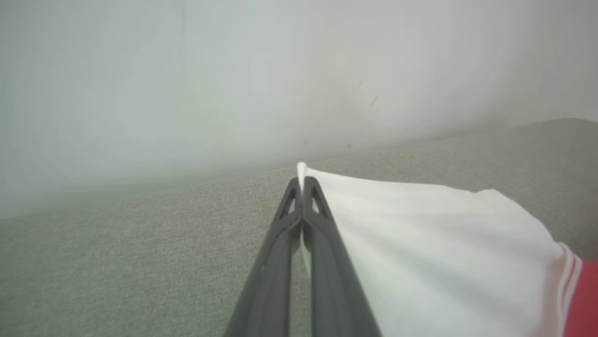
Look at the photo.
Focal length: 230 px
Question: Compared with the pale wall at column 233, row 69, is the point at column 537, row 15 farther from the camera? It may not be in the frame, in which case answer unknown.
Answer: Yep

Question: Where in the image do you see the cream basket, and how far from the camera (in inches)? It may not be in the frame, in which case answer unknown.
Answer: unknown

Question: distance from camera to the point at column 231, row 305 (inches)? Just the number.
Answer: 5.9

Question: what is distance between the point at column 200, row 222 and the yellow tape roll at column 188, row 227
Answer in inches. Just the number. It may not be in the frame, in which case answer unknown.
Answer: unknown

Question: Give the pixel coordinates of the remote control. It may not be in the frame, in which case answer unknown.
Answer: unknown

